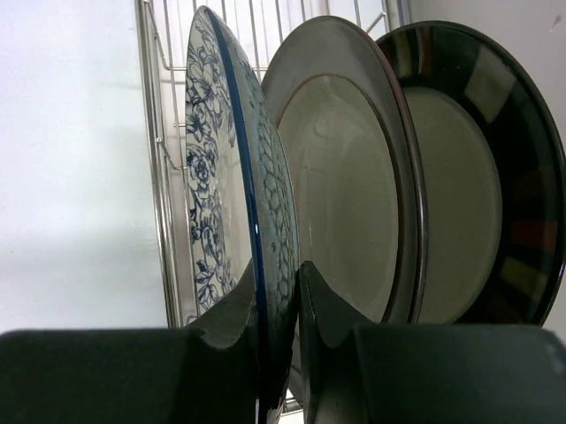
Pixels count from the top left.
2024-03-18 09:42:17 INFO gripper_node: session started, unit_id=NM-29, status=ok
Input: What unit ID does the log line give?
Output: The unit ID in the log line is NM-29.
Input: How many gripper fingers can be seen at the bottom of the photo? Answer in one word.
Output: Two
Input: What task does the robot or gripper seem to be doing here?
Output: Handling plates in a dish rack
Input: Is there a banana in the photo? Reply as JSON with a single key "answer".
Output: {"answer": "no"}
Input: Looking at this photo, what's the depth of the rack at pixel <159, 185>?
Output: 217 mm, roughly.
